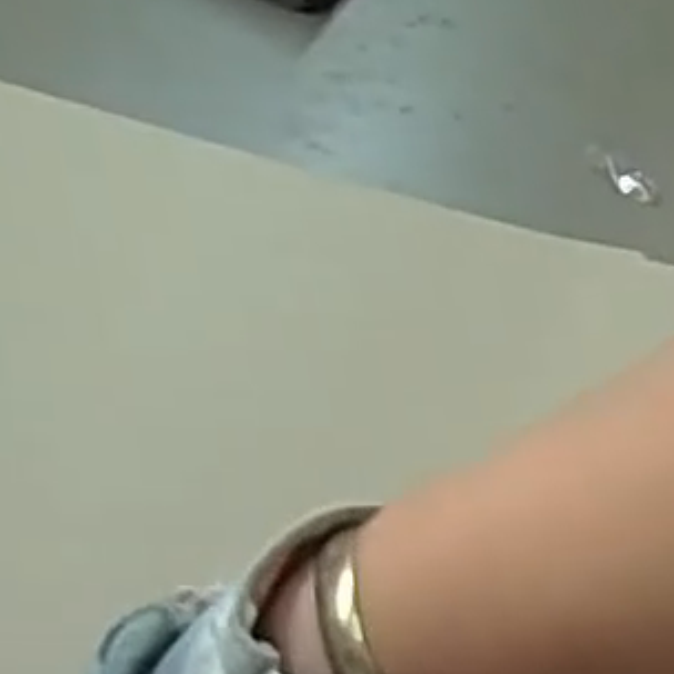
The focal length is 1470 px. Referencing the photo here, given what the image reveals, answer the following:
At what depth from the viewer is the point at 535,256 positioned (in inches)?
22.18

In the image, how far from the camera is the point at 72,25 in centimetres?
70.8

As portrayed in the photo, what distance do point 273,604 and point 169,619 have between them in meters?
0.037

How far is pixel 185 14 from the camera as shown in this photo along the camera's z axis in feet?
2.319

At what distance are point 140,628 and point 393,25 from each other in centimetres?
39.7

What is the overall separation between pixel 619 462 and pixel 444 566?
0.154ft

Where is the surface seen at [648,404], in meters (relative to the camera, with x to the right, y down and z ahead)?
(0.070, 0.015, 0.329)

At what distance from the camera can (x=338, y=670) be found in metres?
0.350

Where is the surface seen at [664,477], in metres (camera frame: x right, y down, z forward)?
(0.072, 0.031, 0.324)

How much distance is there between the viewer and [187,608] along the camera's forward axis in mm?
392

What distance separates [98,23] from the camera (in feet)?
2.316

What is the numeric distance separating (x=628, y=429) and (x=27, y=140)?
13.40 inches

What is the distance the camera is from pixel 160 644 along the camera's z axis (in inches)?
14.74

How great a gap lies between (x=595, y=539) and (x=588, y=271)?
0.792 ft

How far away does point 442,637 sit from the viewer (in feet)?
1.130

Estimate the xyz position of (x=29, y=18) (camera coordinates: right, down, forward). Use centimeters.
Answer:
(-14.6, -15.2, 71.0)

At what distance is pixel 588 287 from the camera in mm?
561
